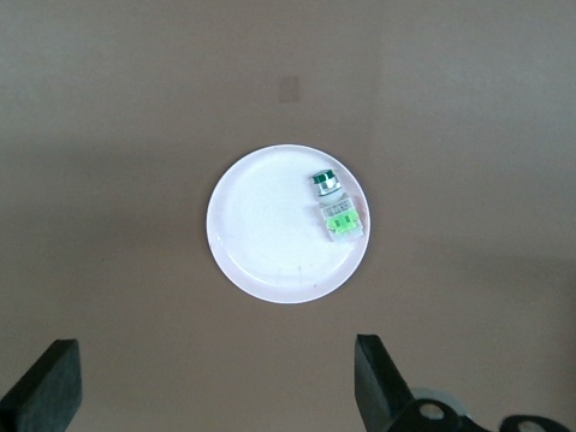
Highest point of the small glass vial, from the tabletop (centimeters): 2.9
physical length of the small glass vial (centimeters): 8.3
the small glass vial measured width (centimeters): 3.8
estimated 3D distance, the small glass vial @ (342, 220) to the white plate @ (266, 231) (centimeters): 8.9
